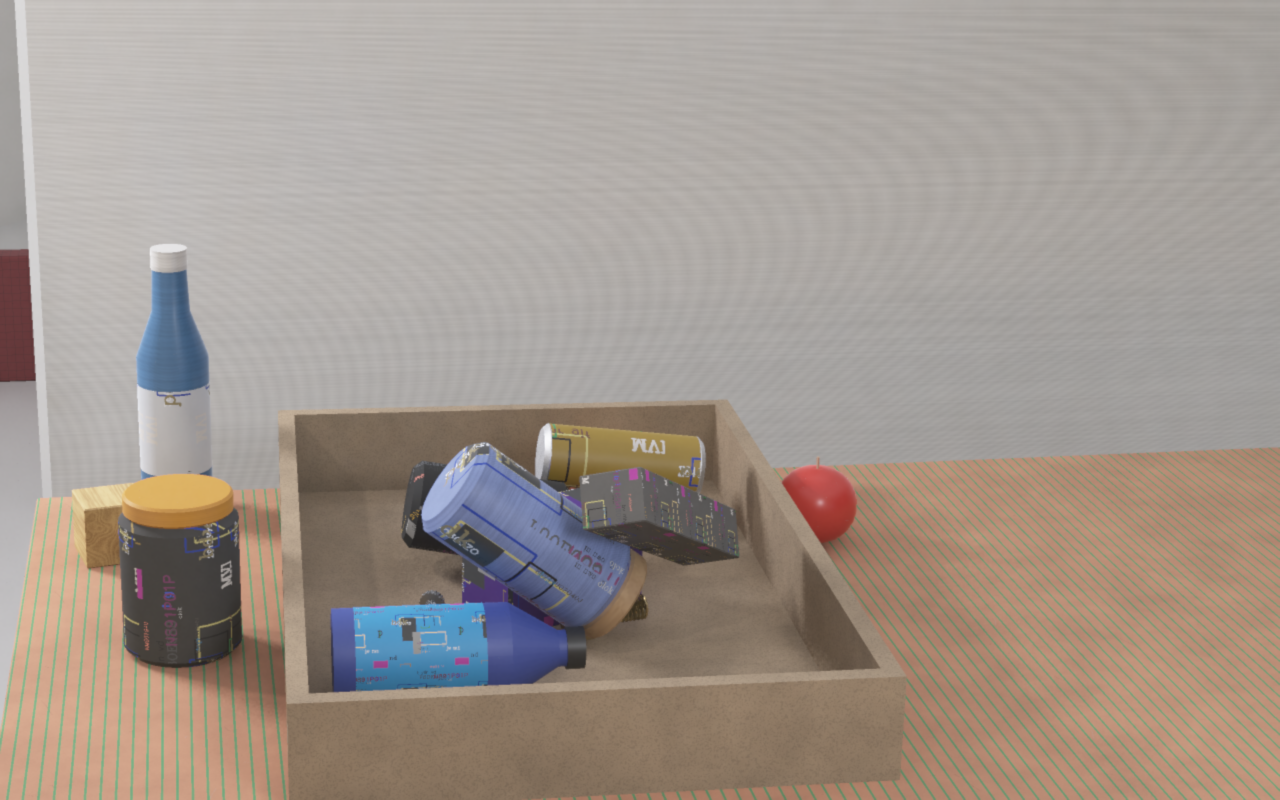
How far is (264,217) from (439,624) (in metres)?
0.840

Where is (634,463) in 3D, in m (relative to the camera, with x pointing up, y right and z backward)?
(-0.052, -0.004, -1.851)

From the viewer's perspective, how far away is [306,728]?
1427 millimetres

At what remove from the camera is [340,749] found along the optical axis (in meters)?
1.435

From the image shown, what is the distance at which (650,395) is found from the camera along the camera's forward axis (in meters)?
2.435

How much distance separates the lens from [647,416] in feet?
6.646

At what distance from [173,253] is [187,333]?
0.069 meters

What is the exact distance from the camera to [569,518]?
159.4 centimetres

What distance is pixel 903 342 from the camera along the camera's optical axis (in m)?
2.474

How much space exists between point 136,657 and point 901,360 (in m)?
1.079

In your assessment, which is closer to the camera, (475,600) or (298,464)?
(475,600)

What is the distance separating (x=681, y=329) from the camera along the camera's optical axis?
2.419 meters

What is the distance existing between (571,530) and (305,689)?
0.788 feet

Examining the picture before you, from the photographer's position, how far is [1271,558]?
1912 mm

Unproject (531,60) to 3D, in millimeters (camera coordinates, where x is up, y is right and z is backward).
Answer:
(344, -110, -2301)

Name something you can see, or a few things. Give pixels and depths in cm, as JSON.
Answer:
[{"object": "can", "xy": [617, 452], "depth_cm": 184.9}, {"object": "box", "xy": [658, 516], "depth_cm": 156.0}]

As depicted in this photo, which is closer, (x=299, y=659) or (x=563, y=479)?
(x=299, y=659)

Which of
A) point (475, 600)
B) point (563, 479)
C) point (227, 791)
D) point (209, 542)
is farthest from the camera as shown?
point (563, 479)
